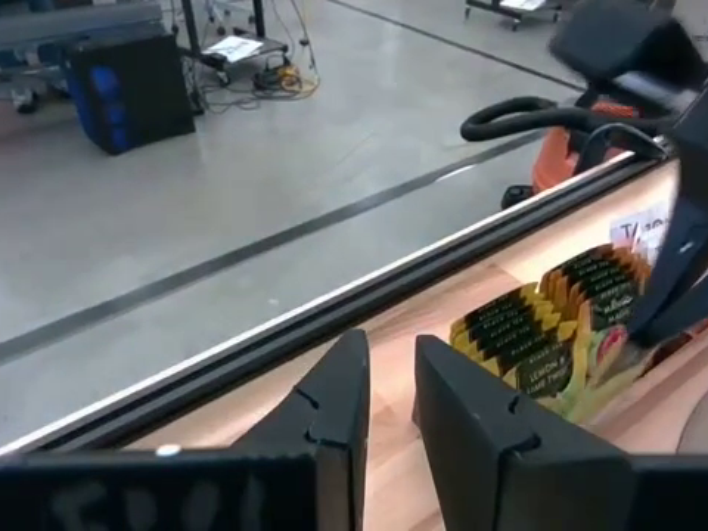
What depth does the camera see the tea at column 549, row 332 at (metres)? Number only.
0.25
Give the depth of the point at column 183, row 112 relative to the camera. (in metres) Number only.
2.39
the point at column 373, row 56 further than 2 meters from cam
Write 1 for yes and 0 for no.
1
